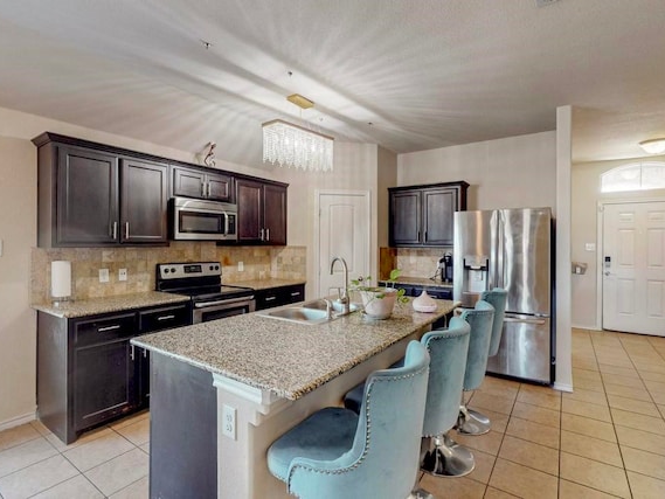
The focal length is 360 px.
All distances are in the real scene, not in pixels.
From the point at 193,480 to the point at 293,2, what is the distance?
2374mm

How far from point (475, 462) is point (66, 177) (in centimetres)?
348

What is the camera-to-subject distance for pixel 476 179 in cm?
470

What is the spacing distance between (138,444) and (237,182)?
266 cm

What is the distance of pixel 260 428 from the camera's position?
1407 mm

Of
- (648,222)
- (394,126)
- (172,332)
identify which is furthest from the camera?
(648,222)

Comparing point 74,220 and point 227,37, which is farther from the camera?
point 74,220

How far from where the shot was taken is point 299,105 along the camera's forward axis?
304cm

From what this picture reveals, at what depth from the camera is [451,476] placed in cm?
217

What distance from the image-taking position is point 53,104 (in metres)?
2.69

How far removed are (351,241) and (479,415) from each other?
2.43 meters

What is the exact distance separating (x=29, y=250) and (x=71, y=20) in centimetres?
176

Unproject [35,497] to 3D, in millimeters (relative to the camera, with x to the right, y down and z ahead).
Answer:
(-1639, 1366, 1938)

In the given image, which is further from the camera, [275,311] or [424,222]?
[424,222]

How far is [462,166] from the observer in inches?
189

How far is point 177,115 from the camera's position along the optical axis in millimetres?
3256

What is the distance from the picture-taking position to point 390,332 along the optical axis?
77.1 inches

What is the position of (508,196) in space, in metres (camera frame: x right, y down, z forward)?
(2.15, -0.64, 4.50)

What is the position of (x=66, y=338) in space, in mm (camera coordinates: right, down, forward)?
(-1829, 609, 2415)

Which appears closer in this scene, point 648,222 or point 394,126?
point 394,126

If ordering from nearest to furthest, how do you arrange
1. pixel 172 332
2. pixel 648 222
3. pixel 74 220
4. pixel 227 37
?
pixel 172 332, pixel 227 37, pixel 74 220, pixel 648 222

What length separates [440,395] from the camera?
1758 mm

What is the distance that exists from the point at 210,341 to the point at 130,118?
95.3 inches
